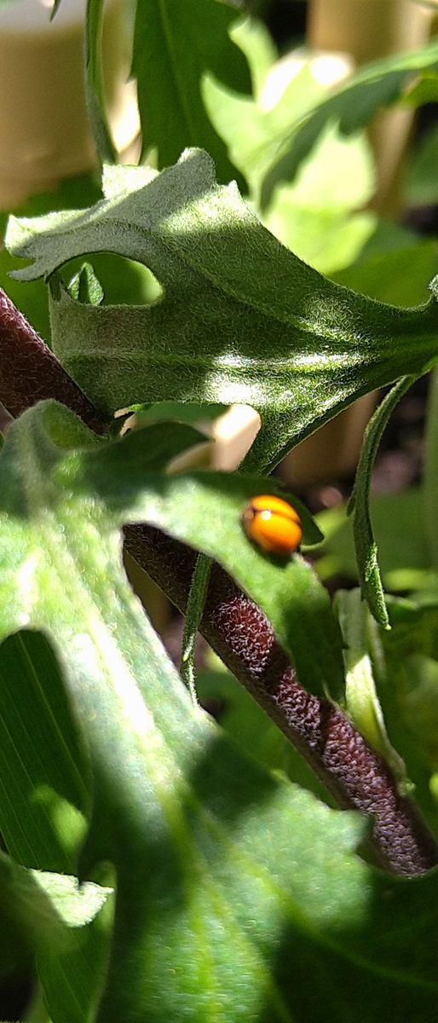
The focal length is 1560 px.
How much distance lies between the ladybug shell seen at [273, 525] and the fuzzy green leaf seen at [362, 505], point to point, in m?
around 0.015 m
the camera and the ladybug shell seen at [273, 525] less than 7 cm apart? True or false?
false
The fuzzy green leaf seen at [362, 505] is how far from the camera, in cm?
around 12.5 cm
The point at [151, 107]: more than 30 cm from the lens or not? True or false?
false
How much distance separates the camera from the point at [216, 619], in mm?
around 130 mm
